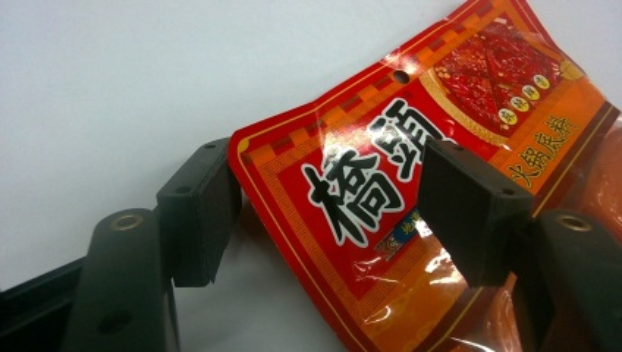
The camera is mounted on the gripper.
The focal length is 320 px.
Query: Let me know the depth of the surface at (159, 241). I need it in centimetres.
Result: 6.4 centimetres
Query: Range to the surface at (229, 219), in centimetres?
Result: 8.9 centimetres
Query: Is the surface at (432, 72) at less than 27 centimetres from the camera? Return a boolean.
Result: true
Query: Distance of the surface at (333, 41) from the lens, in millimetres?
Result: 149 millimetres
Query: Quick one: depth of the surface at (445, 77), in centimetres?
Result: 14.4 centimetres
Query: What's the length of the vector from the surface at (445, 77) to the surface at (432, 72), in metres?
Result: 0.006 metres
